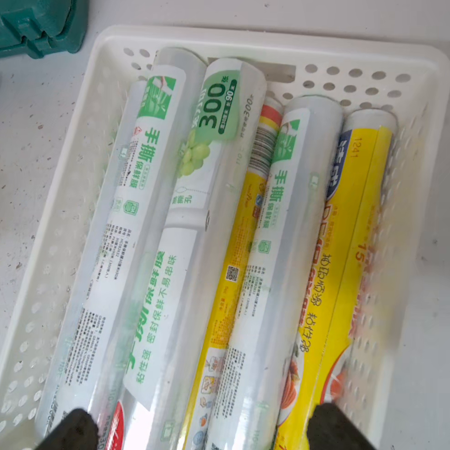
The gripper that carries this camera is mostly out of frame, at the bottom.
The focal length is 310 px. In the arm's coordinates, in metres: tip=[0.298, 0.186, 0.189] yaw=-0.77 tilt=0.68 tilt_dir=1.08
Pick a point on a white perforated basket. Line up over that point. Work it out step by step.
White perforated basket: pixel (392, 76)
Spot straight below the gripper: (235, 363)
Error right in the picture ≈ 0.114 m
Error up in the picture ≈ 0.181 m
Picture right, in the arm's axes = (cos(yaw), sin(yaw)) = (cos(-0.77), sin(-0.77)) = (0.718, -0.696)
Picture up, in the arm's axes = (-sin(yaw), cos(yaw)) = (0.696, 0.718)
Move = error right × picture right + error up × picture up = 0.114 × (0.718, -0.696) + 0.181 × (0.696, 0.718) = (0.208, 0.051) m
Goal = tip + move = (0.298, 0.186) + (0.208, 0.051) = (0.506, 0.237) m
Distance to move = √(0.208² + 0.051²) = 0.214 m
Lined up already (within 0.02 m)? 0.214 ≥ 0.02, so no
